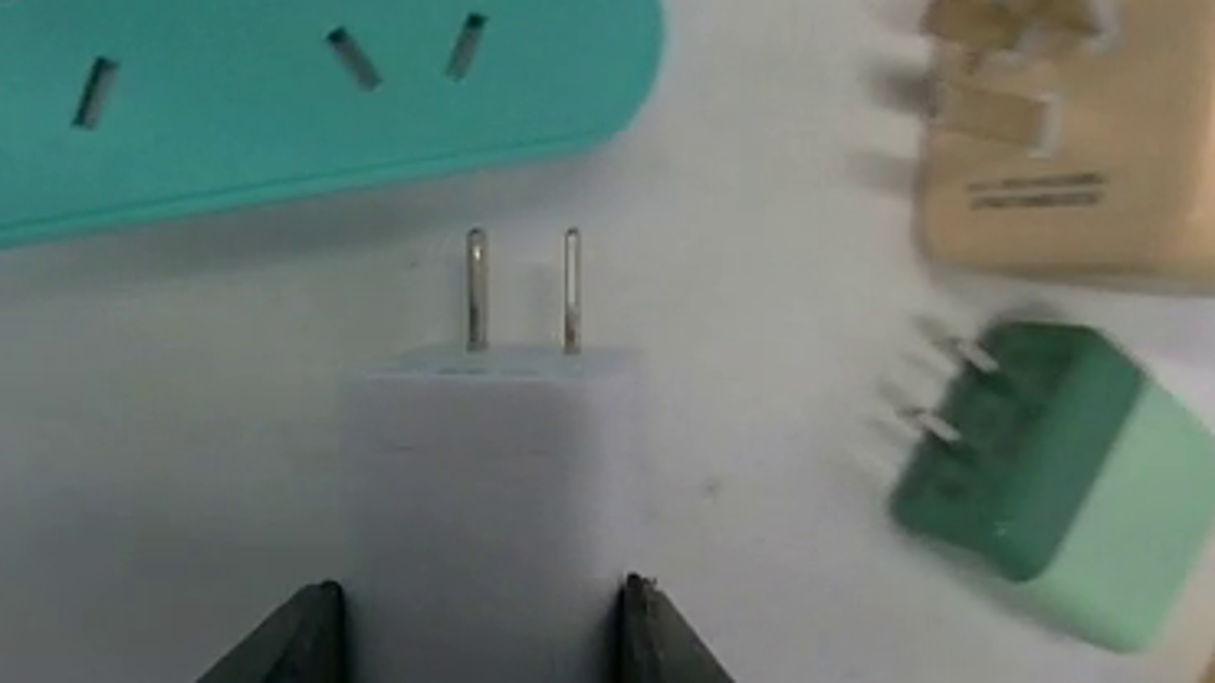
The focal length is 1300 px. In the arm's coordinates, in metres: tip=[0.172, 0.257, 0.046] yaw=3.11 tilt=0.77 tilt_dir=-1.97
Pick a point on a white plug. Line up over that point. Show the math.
White plug: pixel (490, 458)
Where the gripper would land: (482, 627)
Gap right in the image ≈ -0.002 m
Gap up in the image ≈ 0.022 m
Image right, in the arm's axes = (cos(yaw), sin(yaw)) = (cos(3.11), sin(3.11)) = (-1.000, 0.032)
Image up, in the arm's axes = (-sin(yaw), cos(yaw)) = (-0.032, -1.000)
Move = gap right · image right + gap up · image up = -0.002 · (-1.000, 0.032) + 0.022 · (-0.032, -1.000) = (0.001, -0.022) m
Goal = tip + move = (0.172, 0.257) + (0.001, -0.022) = (0.173, 0.235) m
Length of the move = √(0.001² + (-0.022)²) = 0.022 m
Already lined up (within 0.02 m)? 0.022 ≥ 0.02, so no
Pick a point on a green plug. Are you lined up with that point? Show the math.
Green plug: pixel (1062, 471)
Where the gripper would land: (482, 627)
Gap right in the image ≈ 0.100 m
Gap up in the image ≈ 0.009 m
Image right, in the arm's axes = (cos(yaw), sin(yaw)) = (cos(3.11), sin(3.11)) = (-1.000, 0.032)
Image up, in the arm's axes = (-sin(yaw), cos(yaw)) = (-0.032, -1.000)
Move = gap right · image right + gap up · image up = 0.100 · (-1.000, 0.032) + 0.009 · (-0.032, -1.000) = (-0.100, -0.006) m
Goal = tip + move = (0.172, 0.257) + (-0.100, -0.006) = (0.072, 0.251) m
Length of the move = √((-0.100)² + (-0.006)²) = 0.100 m
Lined up (within 0.02 m)? 0.100 ≥ 0.02, so no
